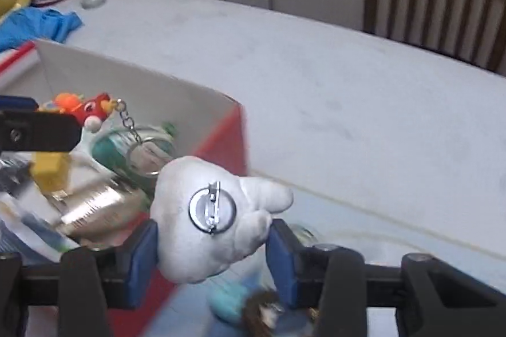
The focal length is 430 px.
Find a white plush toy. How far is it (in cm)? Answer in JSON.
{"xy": [190, 254], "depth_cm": 13.6}
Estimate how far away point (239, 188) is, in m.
0.149
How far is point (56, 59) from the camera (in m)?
0.455
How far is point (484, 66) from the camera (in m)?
1.032
